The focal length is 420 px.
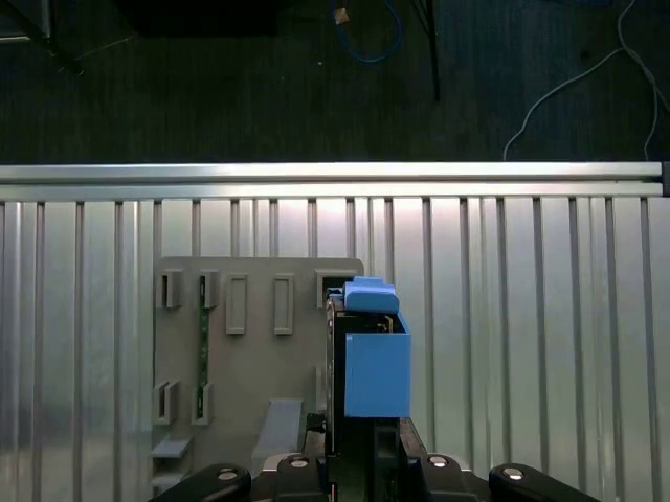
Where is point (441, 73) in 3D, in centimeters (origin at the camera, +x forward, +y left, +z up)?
(128.2, -33.0, 57.0)

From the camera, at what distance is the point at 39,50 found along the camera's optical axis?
4.048 ft

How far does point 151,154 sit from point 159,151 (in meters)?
0.03

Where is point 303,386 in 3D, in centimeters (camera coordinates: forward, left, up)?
(41.3, 3.2, -13.0)

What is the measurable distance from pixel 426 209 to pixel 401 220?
0.03 m

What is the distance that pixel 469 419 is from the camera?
1.404 ft

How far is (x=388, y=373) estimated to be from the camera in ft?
0.39

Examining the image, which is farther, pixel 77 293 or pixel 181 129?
pixel 181 129

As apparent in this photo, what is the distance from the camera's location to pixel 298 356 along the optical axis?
0.41 metres

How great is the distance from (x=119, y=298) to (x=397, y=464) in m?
0.38

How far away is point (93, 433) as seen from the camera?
412 millimetres

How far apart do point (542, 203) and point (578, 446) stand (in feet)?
0.85

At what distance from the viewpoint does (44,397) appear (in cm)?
41.2

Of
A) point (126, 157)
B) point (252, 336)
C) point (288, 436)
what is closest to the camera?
point (288, 436)

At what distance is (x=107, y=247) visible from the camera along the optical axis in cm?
41.9

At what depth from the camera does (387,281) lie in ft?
1.41

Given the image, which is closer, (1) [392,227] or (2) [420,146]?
(1) [392,227]
